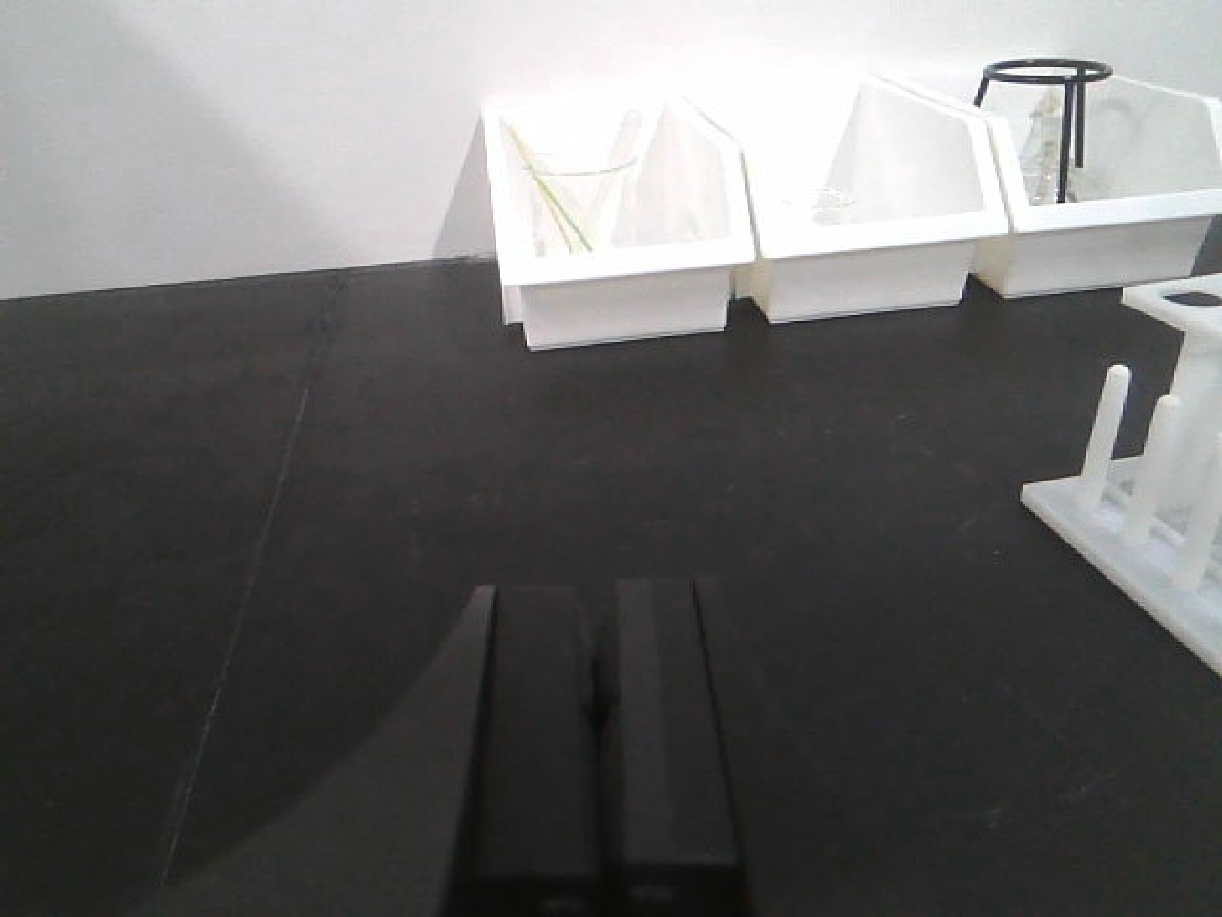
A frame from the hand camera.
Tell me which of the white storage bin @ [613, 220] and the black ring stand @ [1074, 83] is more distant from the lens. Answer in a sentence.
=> The white storage bin is the more distant one.
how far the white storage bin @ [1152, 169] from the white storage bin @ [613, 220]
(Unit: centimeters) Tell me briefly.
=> Approximately 38.8 cm.
